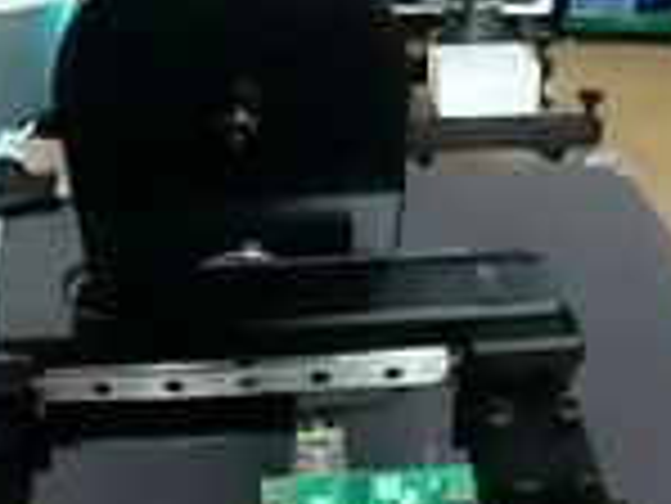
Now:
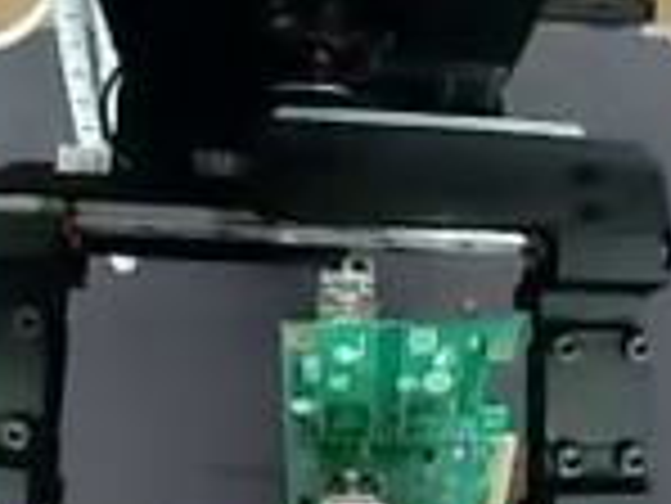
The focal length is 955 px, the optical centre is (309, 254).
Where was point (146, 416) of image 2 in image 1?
out of view
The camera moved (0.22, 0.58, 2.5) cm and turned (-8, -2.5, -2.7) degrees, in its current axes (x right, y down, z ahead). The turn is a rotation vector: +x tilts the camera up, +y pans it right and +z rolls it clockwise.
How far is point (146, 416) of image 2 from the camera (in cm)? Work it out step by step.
In image 1: out of view, so can't triangulate
Estimated depth ≈ 43.2 cm
